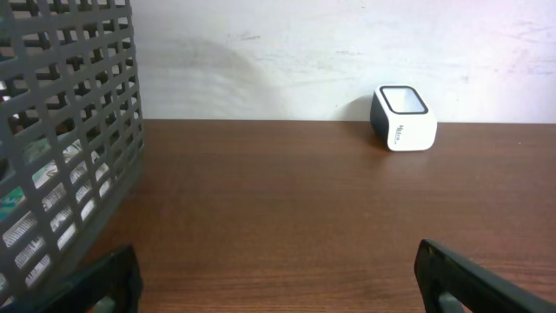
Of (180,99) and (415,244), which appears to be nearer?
(415,244)

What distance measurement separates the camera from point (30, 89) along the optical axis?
0.185m

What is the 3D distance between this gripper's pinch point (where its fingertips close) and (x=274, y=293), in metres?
0.198

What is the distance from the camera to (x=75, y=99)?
0.763ft

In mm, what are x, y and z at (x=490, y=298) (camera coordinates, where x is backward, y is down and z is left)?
(-63, 32, -48)

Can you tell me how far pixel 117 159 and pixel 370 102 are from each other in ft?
1.638

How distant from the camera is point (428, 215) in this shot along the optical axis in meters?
0.368

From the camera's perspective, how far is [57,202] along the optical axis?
8.72 inches

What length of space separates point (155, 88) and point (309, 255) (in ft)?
1.574

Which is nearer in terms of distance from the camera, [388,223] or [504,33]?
[388,223]

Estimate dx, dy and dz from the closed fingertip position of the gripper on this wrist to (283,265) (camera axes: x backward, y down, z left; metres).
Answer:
(-0.201, 0.080, -0.006)

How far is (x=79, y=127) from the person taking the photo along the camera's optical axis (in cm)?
24.1

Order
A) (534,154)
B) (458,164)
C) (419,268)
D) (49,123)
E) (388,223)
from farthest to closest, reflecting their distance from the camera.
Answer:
(534,154), (458,164), (388,223), (49,123), (419,268)

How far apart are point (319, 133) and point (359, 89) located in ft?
0.439

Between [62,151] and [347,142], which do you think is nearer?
[62,151]

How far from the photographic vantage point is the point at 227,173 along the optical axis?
0.440m

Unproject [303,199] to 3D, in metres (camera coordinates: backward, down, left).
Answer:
(-0.390, 0.058, -0.034)

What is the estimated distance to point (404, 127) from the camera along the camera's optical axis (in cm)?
49.1

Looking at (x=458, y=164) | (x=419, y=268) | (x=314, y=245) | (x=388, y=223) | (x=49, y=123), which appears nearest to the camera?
(x=419, y=268)

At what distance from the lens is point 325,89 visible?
60.1 cm

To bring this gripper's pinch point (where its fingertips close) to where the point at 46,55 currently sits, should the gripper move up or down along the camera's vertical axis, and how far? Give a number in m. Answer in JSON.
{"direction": "up", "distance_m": 0.105}

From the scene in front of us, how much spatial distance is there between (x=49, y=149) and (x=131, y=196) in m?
0.191

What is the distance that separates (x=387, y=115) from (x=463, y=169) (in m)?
0.152

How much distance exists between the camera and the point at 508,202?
0.395 m

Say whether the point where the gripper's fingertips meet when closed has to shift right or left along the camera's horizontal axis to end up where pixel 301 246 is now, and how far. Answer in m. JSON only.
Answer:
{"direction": "right", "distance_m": 0.026}

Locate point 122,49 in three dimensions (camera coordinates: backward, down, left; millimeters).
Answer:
(-314, -120, 175)

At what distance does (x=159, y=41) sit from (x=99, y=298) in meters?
0.567
